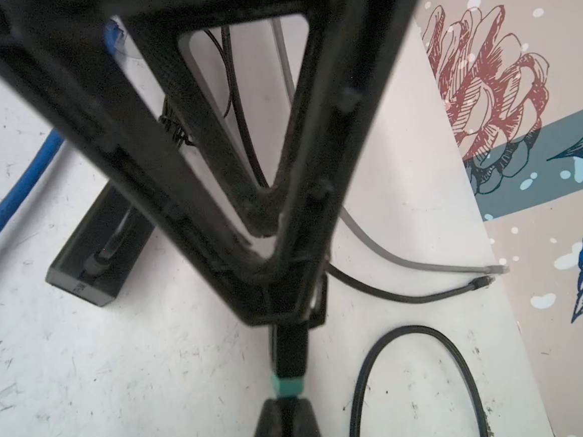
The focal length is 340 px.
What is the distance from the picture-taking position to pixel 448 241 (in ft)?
1.235

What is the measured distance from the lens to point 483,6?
0.474 meters

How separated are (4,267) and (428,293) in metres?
0.315

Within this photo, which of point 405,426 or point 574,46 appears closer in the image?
point 405,426

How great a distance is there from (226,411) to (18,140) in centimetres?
16.0

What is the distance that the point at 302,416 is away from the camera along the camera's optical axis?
0.083 m

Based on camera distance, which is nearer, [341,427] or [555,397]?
[341,427]

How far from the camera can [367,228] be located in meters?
0.296

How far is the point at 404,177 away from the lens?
358mm

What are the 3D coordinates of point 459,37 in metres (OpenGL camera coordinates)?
(0.244, 0.246, -0.498)

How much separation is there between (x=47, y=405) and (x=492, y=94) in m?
0.557

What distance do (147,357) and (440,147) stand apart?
0.398 metres

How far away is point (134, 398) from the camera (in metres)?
0.154

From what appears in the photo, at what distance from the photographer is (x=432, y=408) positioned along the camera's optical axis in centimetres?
28.3

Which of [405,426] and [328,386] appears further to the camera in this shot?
[405,426]

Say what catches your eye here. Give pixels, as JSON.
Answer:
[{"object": "teal band", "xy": [287, 388]}]

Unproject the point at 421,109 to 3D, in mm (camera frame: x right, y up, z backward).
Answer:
(162, 127, -426)

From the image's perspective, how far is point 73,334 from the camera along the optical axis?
0.482ft
